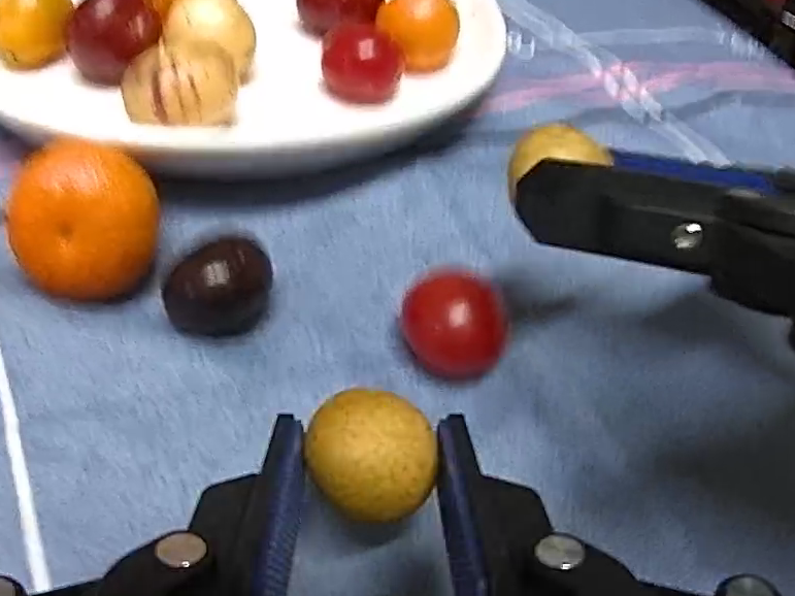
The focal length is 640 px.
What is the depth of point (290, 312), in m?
0.18
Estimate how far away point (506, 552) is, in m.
0.08
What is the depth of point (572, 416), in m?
0.17
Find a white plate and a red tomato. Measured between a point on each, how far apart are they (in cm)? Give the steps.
White plate: pixel (341, 134), depth ~ 18.5 cm
Red tomato: pixel (456, 329), depth ~ 16.3 cm
Gap in the image plane ~ 6.3 cm
Depth gap = 18.5 - 16.3 = 2.2 cm
Straight-line distance = sqrt(gap in the image plane**2 + depth gap**2) = sqrt(6.3**2 + 2.2**2) = 6.7 cm
